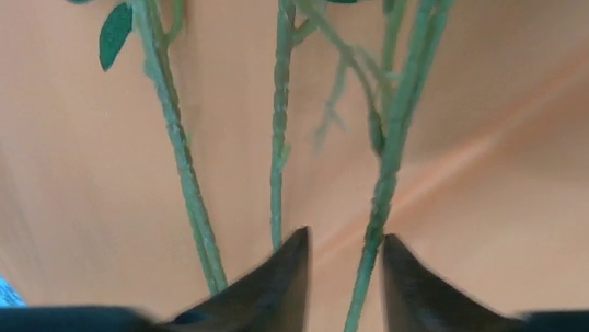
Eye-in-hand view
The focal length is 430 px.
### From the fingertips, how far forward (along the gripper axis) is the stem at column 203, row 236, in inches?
About 2.0 in.

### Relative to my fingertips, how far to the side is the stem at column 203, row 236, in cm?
8.0 cm left.

